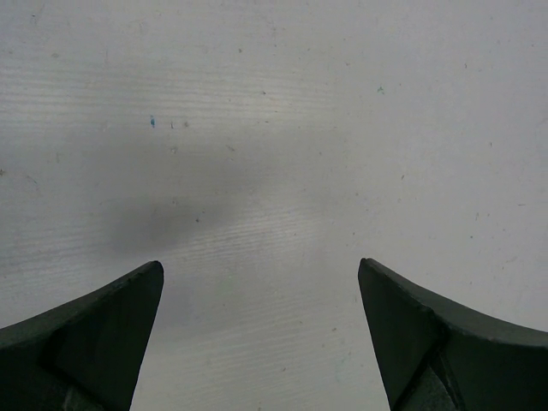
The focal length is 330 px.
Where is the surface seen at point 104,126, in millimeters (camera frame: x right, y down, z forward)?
(-95, -44, 180)

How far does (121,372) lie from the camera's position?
10.6cm

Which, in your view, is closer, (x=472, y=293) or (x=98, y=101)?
(x=98, y=101)

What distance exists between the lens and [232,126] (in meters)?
0.205

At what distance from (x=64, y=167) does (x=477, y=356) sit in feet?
0.645

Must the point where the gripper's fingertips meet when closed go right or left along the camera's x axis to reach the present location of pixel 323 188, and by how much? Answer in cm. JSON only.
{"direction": "right", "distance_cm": 3.9}

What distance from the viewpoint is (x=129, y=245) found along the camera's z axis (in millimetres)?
197

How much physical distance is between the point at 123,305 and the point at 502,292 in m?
0.377

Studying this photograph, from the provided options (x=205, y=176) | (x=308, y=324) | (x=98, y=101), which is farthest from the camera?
(x=308, y=324)

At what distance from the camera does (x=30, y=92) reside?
164 mm

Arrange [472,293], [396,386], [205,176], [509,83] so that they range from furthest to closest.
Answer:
[472,293], [509,83], [205,176], [396,386]

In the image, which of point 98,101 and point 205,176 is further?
point 205,176

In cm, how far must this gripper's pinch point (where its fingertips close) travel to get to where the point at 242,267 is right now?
8.3

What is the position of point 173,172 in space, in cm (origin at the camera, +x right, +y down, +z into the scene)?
(-6.3, -2.1, 19.8)

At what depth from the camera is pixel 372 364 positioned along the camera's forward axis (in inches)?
11.63

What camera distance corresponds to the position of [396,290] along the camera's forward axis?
10.5 cm

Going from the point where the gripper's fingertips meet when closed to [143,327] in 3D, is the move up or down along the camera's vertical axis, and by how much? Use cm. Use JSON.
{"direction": "down", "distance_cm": 2.0}

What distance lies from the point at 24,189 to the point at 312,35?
0.617 ft

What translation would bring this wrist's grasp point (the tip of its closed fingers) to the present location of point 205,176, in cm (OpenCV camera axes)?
(-3.8, -4.4, 5.7)

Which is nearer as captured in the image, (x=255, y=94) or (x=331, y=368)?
(x=255, y=94)

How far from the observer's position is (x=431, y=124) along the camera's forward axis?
0.866 feet

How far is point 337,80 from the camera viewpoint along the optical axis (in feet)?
0.739

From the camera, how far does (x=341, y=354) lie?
0.915 ft

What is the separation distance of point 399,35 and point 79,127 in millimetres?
217

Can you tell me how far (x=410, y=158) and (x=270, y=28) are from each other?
0.472 feet

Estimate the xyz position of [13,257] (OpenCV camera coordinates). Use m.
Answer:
(-0.142, 0.026, 0.176)

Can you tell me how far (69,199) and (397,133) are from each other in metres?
0.223
